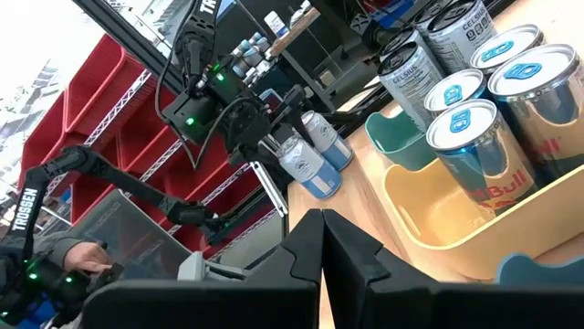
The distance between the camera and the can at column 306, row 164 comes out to 51.3 centimetres.
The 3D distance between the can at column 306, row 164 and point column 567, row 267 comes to 36.3 centimetres.
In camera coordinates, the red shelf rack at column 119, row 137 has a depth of 174.3 centimetres.
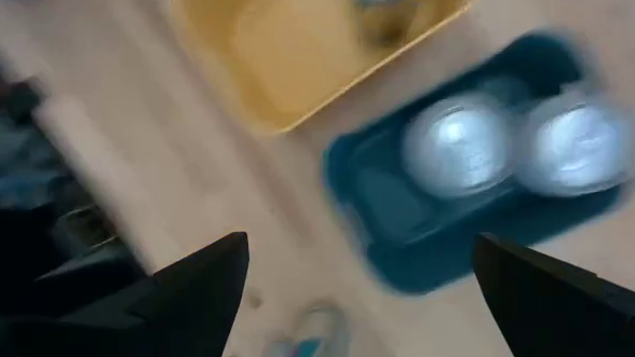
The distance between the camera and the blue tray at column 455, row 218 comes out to 33.3 centimetres.
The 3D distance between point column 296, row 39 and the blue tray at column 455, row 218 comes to 22.8 centimetres.
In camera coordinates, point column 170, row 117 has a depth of 36.3 centimetres.
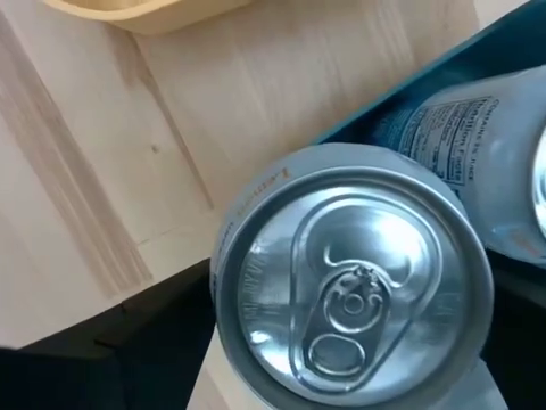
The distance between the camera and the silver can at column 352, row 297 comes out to 7.7 centimetres.
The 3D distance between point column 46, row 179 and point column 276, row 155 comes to 11.6 centimetres.
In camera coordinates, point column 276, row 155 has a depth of 20.7 centimetres.
